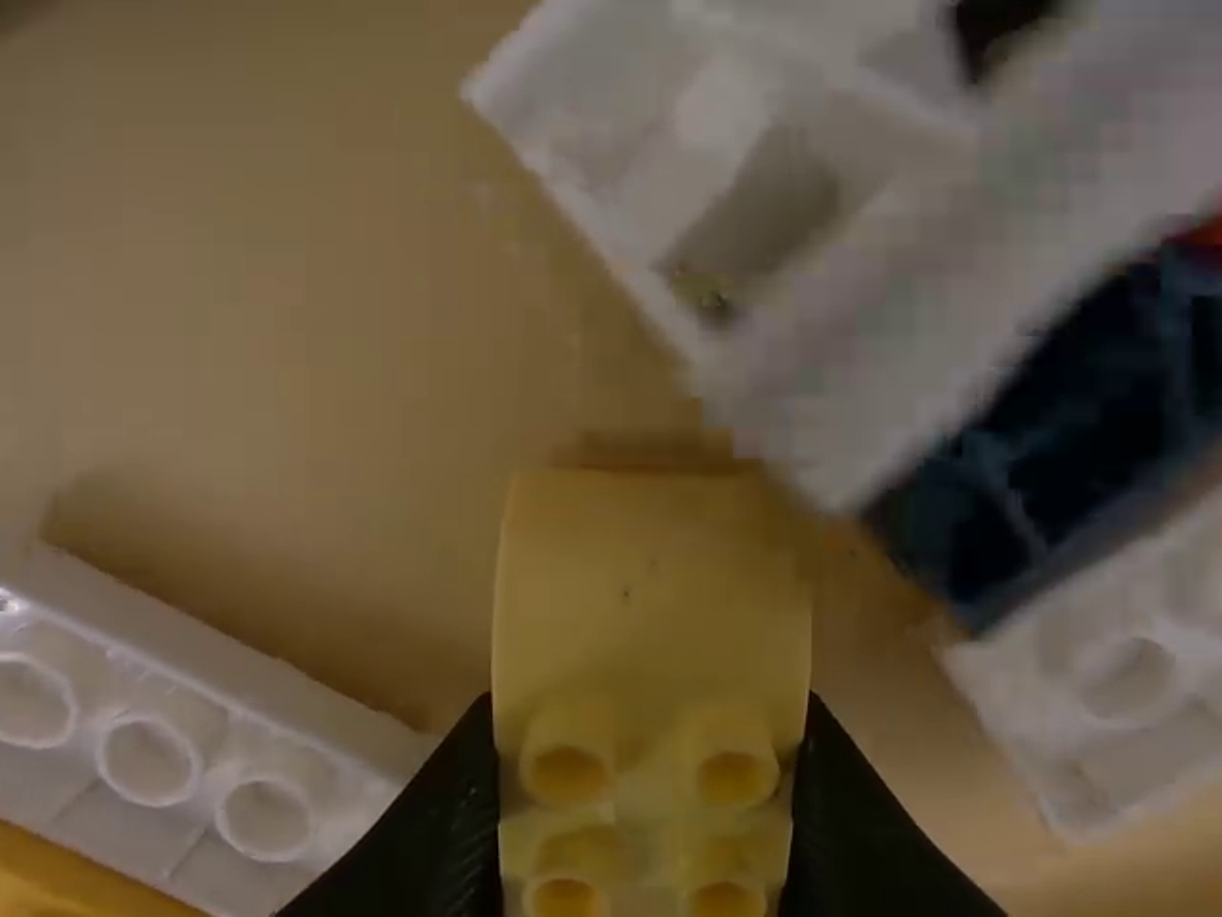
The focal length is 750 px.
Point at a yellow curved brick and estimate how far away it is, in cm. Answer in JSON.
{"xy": [652, 614], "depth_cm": 7.4}
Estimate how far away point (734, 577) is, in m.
0.075
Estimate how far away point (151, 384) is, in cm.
9.2
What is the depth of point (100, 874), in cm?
9.2
